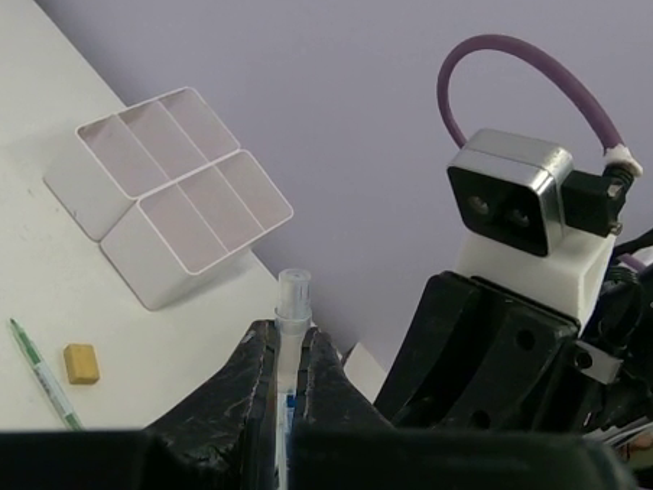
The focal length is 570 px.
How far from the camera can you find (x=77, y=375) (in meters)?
0.45

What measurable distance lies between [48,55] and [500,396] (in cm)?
74.2

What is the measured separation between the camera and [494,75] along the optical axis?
2.250 feet

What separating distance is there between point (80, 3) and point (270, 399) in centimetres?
88.2

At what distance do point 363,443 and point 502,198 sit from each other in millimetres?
190

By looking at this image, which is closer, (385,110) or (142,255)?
(142,255)

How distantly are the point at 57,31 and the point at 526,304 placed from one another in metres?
0.79

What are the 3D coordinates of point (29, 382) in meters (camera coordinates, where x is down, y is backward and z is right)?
(0.105, -0.424, -0.229)

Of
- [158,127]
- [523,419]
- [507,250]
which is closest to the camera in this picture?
[523,419]

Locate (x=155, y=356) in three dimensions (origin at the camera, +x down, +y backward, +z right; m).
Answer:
(0.107, -0.539, -0.165)

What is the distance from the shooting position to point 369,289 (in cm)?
81.1

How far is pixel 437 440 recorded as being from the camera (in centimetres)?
3.4

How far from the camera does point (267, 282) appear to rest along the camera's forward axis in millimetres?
780

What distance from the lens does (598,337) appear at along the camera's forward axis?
0.26 meters

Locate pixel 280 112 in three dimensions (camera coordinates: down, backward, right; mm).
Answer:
(-179, -780, -62)

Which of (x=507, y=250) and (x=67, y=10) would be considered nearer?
(x=507, y=250)

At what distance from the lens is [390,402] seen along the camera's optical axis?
0.707ft

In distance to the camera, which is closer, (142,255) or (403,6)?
(142,255)

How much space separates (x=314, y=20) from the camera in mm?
737

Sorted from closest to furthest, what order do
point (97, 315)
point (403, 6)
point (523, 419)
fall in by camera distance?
point (523, 419) → point (97, 315) → point (403, 6)

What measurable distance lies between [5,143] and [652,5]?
0.69 meters

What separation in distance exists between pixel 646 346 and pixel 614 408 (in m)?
0.05

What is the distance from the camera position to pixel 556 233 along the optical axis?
212mm
